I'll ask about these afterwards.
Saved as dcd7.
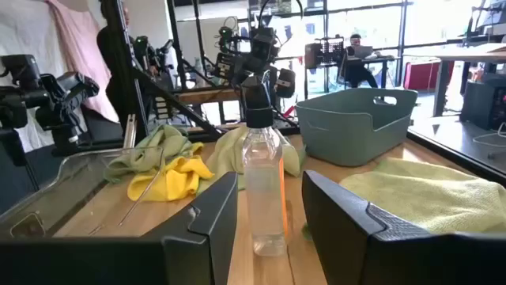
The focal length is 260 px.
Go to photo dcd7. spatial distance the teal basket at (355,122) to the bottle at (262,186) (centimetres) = 29.0
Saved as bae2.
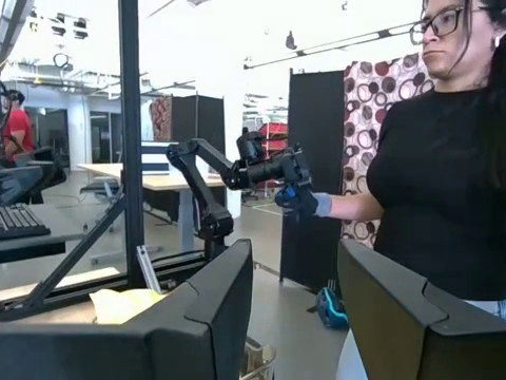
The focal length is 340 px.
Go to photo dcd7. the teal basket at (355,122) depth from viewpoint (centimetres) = 49.0
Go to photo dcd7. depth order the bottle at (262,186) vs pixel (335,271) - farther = bottle at (262,186)
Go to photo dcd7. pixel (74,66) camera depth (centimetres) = 295.1
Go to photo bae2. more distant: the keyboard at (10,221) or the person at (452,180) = keyboard
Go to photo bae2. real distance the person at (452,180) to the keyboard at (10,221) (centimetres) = 126.8
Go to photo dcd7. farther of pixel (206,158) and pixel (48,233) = pixel (206,158)
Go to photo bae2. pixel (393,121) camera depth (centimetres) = 79.4
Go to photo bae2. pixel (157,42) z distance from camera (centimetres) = 496.8
